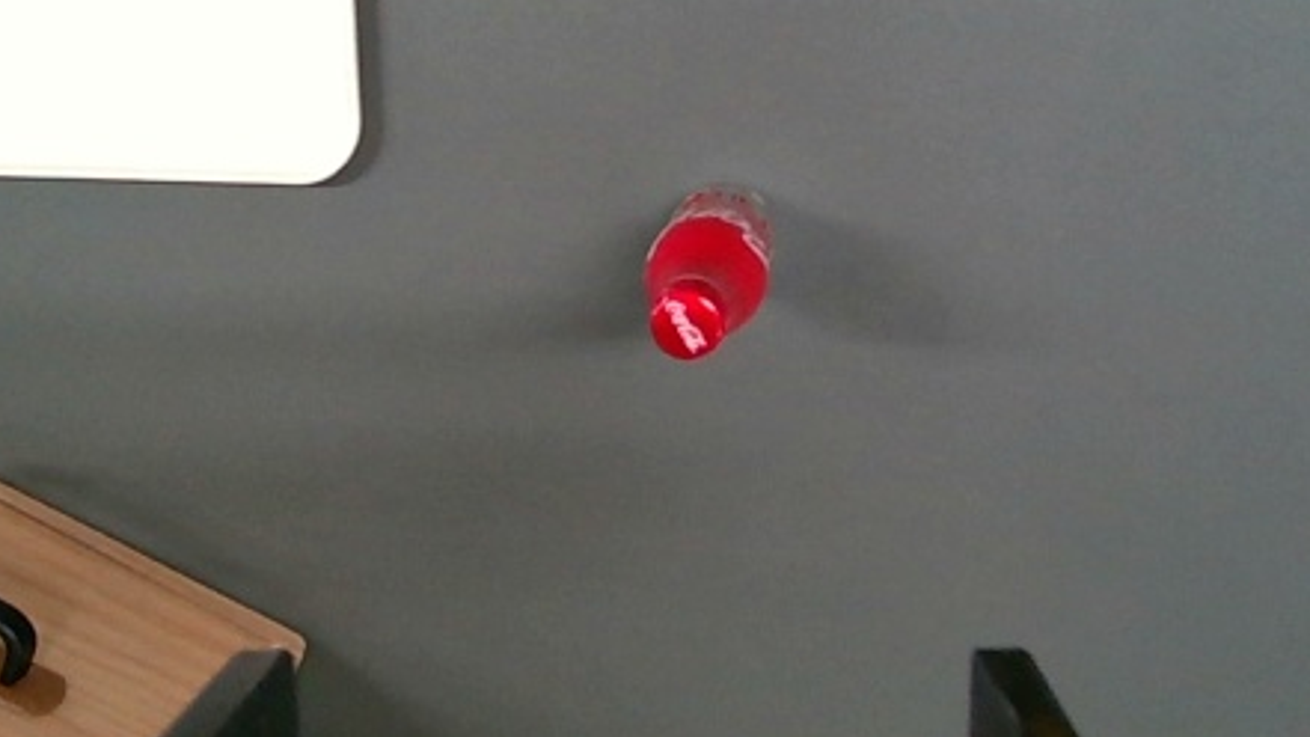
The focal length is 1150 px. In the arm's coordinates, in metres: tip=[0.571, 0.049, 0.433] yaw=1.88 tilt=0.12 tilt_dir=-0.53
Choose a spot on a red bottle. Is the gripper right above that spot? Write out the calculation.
Red bottle: pixel (711, 260)
Going straight down, the gripper lands at: (745, 235)
Error right in the picture ≈ -0.011 m
Error up in the picture ≈ -0.003 m
Picture right, in the arm's axes = (cos(yaw), sin(yaw)) = (cos(1.88), sin(1.88)) = (-0.304, 0.953)
Picture up, in the arm's axes = (-sin(yaw), cos(yaw)) = (-0.953, -0.304)
Move = error right * picture right + error up * picture up = -0.011 * (-0.304, 0.953) + (-0.003) * (-0.953, -0.304) = (0.006, -0.010) m
Goal = tip + move = (0.571, 0.049) + (0.006, -0.010) = (0.577, 0.039) m
Length of the move = sqrt(0.006^2 + (-0.010)^2) = 0.012 m
Lined up (within 0.02 m)? 0.012 < 0.02, so yes
